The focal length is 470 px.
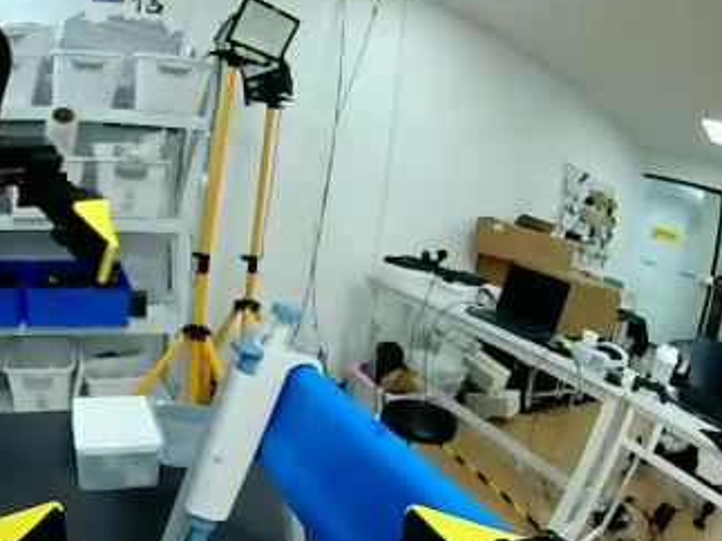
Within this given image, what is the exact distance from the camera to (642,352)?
186.77 inches

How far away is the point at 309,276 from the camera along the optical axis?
272.1cm

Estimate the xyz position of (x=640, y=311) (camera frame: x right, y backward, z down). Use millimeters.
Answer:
(3556, -5164, 337)

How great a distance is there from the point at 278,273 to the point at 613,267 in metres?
4.104

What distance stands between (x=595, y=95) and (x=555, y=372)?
347.2 centimetres

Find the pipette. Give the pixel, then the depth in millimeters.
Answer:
[229, 430], 256 millimeters

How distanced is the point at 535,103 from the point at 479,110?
2.469 ft

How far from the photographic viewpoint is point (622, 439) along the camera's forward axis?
1.384 metres

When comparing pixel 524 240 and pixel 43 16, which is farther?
pixel 524 240

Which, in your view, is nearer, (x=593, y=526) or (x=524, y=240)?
(x=593, y=526)

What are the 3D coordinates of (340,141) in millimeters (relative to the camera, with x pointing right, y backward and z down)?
(-90, -2675, -743)

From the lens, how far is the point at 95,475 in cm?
44.5

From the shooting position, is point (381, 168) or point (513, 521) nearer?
point (513, 521)

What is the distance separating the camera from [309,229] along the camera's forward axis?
2644mm

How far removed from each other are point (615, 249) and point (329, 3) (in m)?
4.052

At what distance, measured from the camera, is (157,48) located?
78.70 inches

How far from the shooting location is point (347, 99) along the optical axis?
2.648m

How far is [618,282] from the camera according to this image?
196.96 inches
